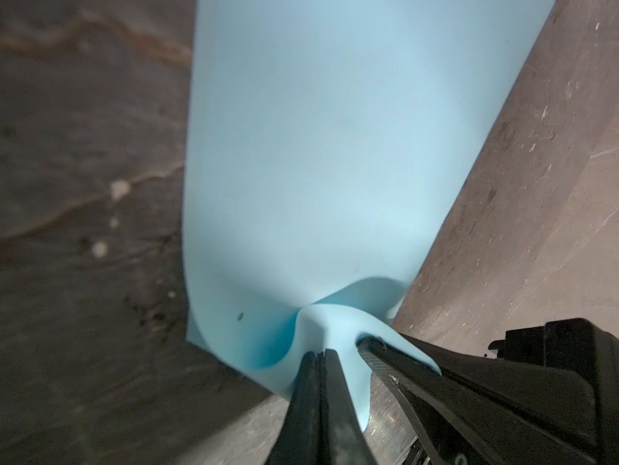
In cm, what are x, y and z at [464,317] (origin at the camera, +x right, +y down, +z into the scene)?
(16.2, 8.3, 26.7)

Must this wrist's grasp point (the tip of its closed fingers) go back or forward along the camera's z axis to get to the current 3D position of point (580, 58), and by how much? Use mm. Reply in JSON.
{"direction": "forward", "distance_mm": 73}

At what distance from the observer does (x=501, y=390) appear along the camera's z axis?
9.1 centimetres

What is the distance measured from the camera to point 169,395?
6.5cm

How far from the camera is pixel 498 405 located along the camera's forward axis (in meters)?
0.089

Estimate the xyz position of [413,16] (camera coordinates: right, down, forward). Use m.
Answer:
(0.024, -0.047, 0.057)

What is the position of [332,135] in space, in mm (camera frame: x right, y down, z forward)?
(6, -21, 59)

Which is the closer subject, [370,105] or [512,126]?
[370,105]

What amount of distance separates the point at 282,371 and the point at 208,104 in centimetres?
7.6

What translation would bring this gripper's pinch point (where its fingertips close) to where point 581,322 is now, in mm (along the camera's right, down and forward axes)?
(113, -10, 11)

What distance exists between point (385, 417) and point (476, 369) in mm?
145

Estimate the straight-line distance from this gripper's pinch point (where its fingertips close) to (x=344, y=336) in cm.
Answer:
1.4

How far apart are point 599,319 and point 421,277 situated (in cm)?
68.9

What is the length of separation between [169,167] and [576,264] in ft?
2.634

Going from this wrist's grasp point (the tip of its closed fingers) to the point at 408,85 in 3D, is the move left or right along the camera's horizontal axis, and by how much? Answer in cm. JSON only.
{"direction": "right", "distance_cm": 2.2}

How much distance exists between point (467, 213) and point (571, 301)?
2.174ft

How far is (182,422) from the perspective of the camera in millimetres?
71

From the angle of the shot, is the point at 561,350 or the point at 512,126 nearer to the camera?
the point at 561,350

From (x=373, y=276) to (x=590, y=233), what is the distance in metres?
0.732

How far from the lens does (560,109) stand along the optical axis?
19.2 centimetres

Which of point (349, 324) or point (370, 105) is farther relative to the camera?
point (349, 324)

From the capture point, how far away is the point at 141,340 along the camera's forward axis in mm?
54

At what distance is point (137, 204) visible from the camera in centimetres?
4.4

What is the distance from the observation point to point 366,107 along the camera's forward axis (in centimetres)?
6.1

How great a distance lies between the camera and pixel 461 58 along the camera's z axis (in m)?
0.074

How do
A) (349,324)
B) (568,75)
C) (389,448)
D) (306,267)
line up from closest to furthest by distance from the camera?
(306,267)
(349,324)
(568,75)
(389,448)

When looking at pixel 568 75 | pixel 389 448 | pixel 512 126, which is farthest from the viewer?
pixel 389 448
